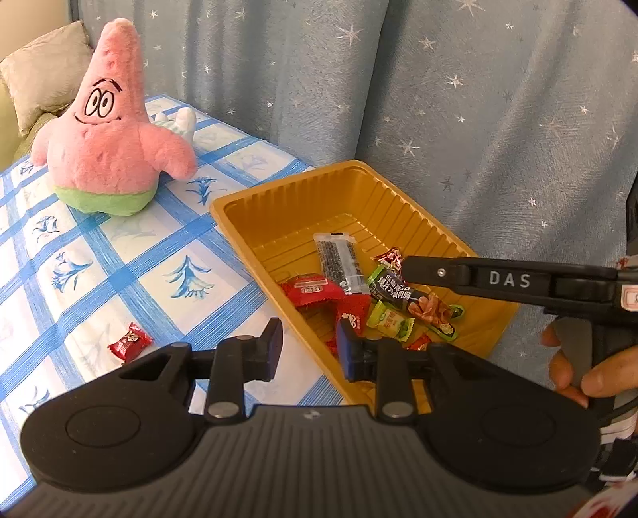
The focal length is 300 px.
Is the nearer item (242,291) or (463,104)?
(242,291)

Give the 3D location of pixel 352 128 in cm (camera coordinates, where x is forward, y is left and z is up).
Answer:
(39.9, -6.0, 17.8)

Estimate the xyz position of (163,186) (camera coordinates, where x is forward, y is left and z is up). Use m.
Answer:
(0.383, 0.211, 0.095)

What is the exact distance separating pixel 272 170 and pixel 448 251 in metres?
0.282

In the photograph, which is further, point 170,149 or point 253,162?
point 253,162

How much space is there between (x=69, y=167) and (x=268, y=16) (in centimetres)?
45.7

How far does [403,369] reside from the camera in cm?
7.8

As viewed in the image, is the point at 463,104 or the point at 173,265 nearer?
the point at 173,265

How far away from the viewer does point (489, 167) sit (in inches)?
12.93

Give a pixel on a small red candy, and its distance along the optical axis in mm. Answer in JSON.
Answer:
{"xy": [130, 343], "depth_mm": 217}

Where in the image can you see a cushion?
[44,76]

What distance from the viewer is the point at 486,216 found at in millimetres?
376

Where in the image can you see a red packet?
(353, 315)

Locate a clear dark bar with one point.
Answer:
[339,263]

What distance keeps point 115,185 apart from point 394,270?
0.332 metres

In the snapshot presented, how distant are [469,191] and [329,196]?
0.647 ft

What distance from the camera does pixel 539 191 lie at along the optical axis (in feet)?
0.995

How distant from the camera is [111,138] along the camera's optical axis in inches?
9.84

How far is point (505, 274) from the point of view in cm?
11.5

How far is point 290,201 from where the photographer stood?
1.093 feet

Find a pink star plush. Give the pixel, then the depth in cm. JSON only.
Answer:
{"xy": [108, 136], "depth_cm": 24.6}

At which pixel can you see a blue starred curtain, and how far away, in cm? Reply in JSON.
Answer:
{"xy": [439, 100], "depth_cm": 36.2}

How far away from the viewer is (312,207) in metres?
0.358
